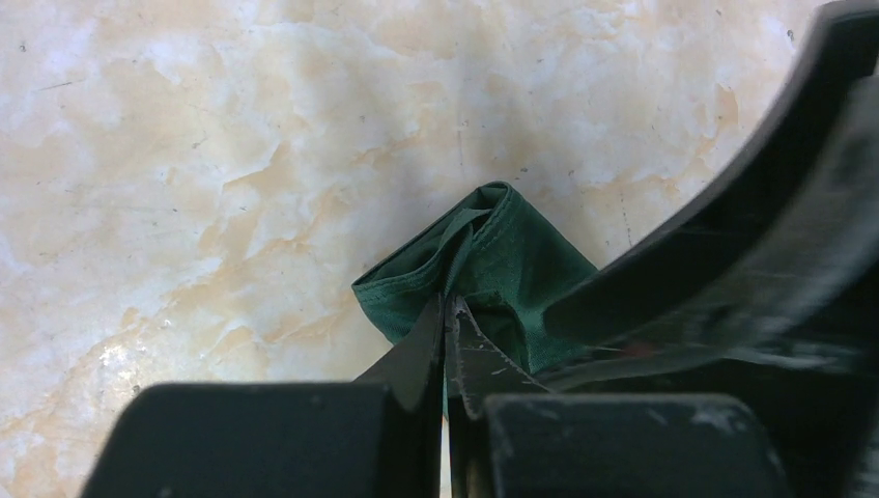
Input: To get my fingers lined up with the cloth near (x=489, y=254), which way and how far do I move sideways?
Output: right 0.6 in
Input: How far must I push the gripper forward so the fingertips line up with the cloth?
Output: 0.9 in
